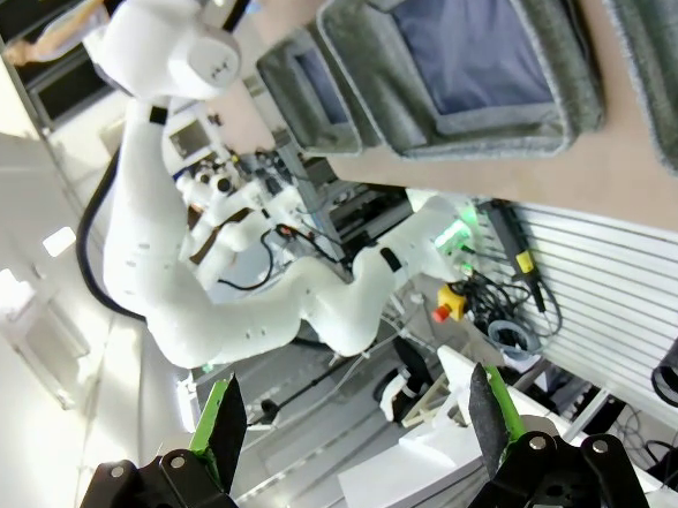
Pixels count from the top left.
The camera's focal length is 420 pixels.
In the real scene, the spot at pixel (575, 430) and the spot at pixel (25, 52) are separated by 3500 millimeters, point to point.
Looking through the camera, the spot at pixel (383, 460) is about 1138 millimeters away.
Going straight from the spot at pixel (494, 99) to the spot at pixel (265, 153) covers 1631 millimeters.
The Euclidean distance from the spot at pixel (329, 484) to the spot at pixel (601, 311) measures 3701 millimeters.
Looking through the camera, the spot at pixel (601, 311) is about 649 millimeters away.
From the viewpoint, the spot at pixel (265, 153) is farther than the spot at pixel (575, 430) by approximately 1248 millimeters.
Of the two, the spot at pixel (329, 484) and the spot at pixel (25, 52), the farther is the spot at pixel (329, 484).
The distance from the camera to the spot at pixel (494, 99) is 429 millimeters.
